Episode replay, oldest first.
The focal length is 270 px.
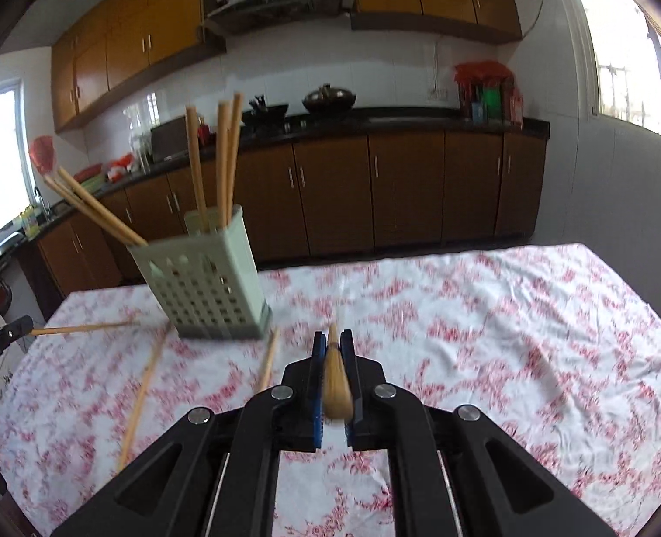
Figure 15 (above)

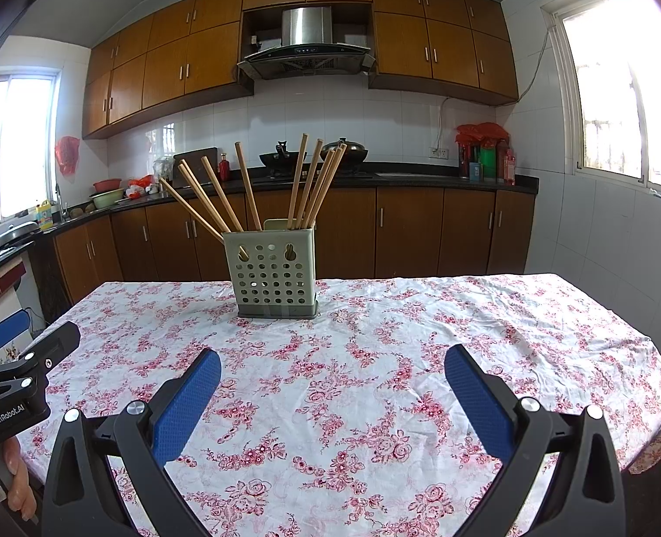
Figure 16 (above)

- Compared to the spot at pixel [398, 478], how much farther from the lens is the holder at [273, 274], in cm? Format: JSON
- {"answer_cm": 22}
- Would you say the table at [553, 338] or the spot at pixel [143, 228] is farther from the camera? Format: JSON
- {"answer": "spot at pixel [143, 228]"}
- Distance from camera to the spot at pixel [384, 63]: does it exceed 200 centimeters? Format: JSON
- {"answer": false}
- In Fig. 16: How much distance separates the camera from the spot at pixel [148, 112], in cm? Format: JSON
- {"answer_cm": 147}
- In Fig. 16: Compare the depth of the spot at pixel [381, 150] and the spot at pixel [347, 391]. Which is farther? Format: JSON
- {"answer": "spot at pixel [381, 150]"}
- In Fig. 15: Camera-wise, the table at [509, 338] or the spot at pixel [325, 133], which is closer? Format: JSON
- {"answer": "table at [509, 338]"}
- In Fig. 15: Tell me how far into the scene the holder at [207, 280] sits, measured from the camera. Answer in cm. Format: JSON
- {"answer_cm": 26}
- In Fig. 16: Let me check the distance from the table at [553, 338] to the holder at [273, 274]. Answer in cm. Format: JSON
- {"answer_cm": 45}
